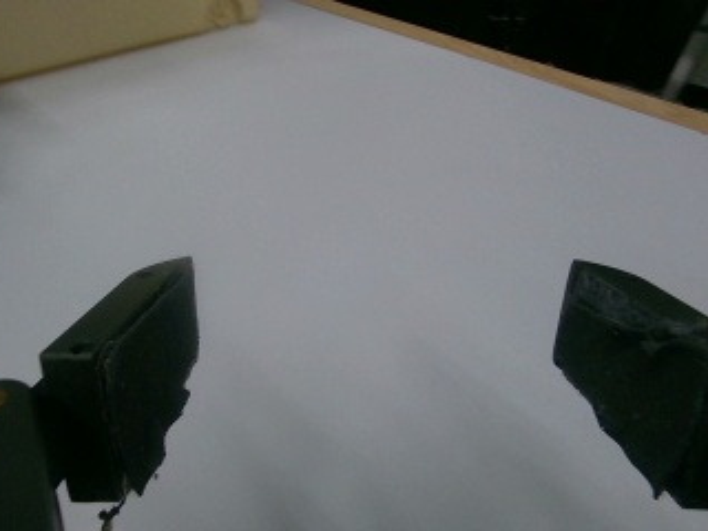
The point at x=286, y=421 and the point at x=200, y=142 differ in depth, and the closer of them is the point at x=286, y=421.
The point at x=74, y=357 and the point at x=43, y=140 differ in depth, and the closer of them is the point at x=74, y=357.
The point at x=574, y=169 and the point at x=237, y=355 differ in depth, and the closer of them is the point at x=237, y=355.
